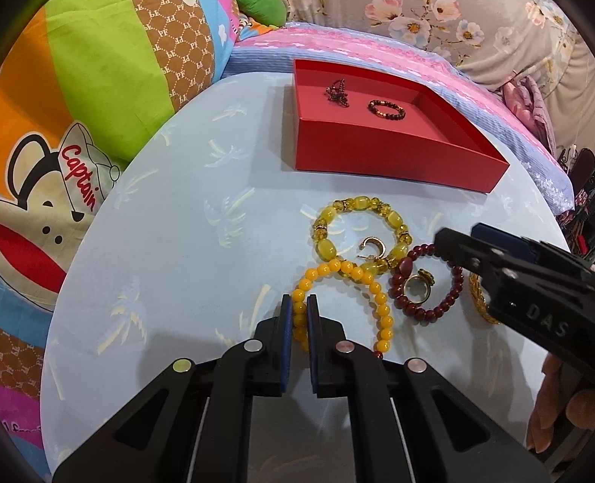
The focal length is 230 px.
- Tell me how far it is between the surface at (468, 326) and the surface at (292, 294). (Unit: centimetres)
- 13.0 centimeters
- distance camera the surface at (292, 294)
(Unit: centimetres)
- 13.0 centimeters
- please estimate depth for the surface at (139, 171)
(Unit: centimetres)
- 17.9 centimeters
